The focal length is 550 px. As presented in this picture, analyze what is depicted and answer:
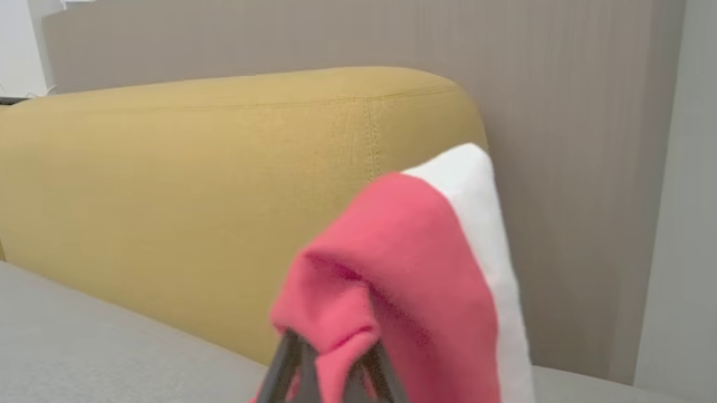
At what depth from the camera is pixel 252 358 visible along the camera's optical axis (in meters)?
0.741

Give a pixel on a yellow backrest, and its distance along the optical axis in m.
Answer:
(214, 195), 0.739 m

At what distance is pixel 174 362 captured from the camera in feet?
2.105

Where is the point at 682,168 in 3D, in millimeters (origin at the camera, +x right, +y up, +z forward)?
(523, 51, 921)

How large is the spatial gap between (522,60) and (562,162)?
14.9cm

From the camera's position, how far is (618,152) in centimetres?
73.7

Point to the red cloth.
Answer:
(429, 308)

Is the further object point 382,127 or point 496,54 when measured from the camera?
point 496,54

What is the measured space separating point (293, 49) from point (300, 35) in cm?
3.1

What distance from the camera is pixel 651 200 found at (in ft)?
2.881

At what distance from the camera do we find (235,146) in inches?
28.24

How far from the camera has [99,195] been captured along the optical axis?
927mm

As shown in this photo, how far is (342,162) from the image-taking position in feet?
2.051

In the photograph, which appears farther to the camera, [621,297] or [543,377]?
[621,297]

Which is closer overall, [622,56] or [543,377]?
[543,377]

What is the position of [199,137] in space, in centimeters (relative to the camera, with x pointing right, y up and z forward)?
(-21.8, 8.6, 76.1)

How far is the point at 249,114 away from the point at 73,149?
0.450 meters

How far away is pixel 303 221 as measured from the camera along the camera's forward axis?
2.141 ft

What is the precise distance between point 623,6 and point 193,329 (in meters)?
0.725
